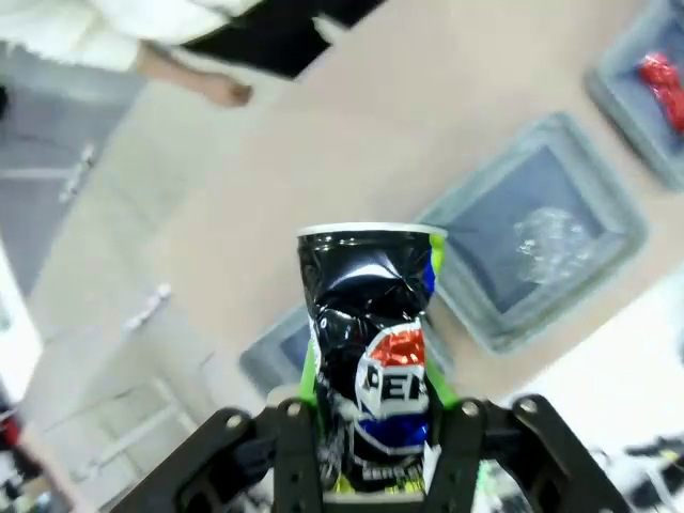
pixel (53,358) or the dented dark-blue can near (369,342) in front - the dented dark-blue can near (369,342)
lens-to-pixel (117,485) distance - 217.1 cm
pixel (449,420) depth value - 10.2 cm
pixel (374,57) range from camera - 53.6 cm
